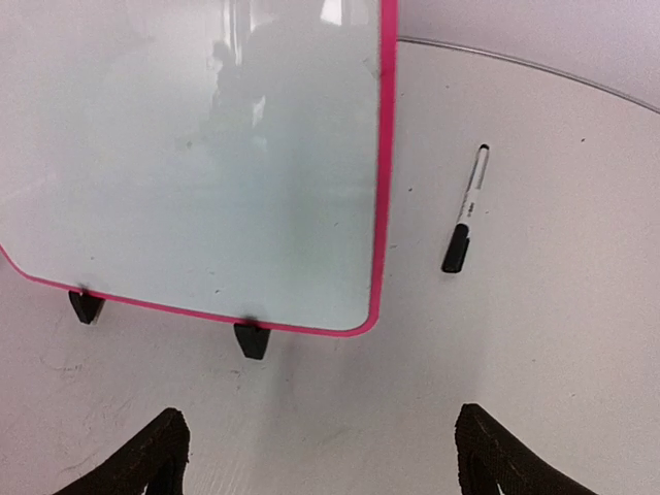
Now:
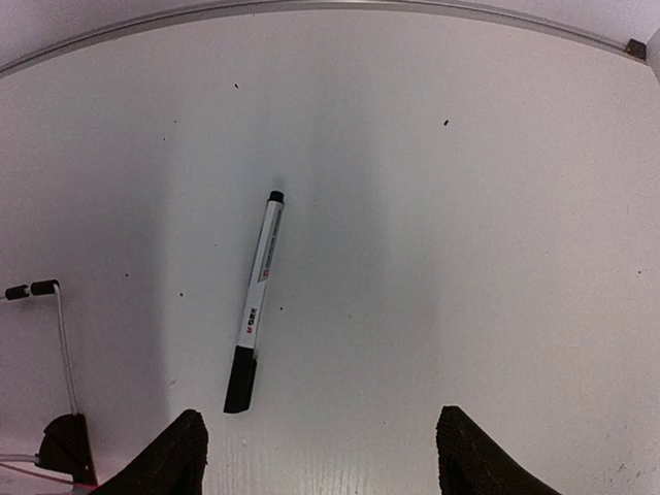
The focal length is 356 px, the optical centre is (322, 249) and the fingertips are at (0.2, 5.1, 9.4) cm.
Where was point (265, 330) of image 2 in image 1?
[475, 222]
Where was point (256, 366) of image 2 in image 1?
[468, 243]
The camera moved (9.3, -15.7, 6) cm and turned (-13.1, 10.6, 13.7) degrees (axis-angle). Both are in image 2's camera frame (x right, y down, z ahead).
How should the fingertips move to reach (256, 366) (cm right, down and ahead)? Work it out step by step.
In image 1: (468, 243)
Lens distortion: small
With the camera's turn undone = (468, 243) rotated by (13.1, -10.6, -13.7) degrees = (385, 136)
Disparity in y = 136 - 366 = -230 px
Pixels from centre = 136 - 249 = -113 px
Depth = (focal length × move down - pixels from centre × move ahead) / disparity = (356 × (-15.7) - (-113) × 6) / (-230) = (-5589.2 - (-678)) / (-230) = -4911.2 / (-230) = 21.4 cm
Right of the camera ≈ -4.2 cm
Down from the camera ≈ 7.4 cm
From the fingertips = (right, down, depth) - fingertips = (-4.2, 7.4, 21.4) - (0.2, 5.1, 9.4) = (-4.4, 2.3, 12.0) cm
Between the fingers? no
